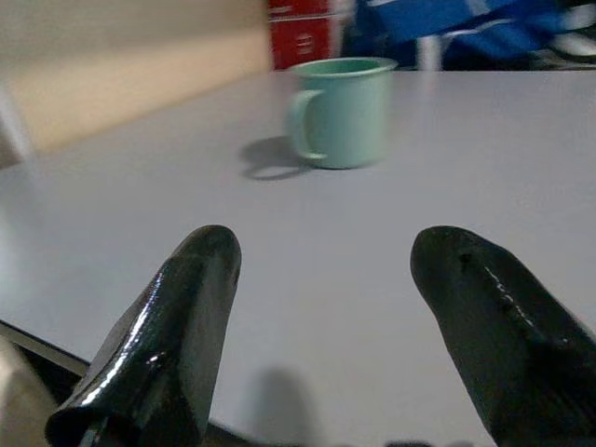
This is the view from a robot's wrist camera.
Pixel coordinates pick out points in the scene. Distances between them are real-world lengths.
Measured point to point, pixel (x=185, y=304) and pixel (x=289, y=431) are 9.2 centimeters apart.
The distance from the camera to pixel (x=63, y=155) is 40.1 centimeters.
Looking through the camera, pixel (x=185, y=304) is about 6.5 centimeters away.
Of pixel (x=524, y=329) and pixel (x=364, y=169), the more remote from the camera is pixel (x=364, y=169).
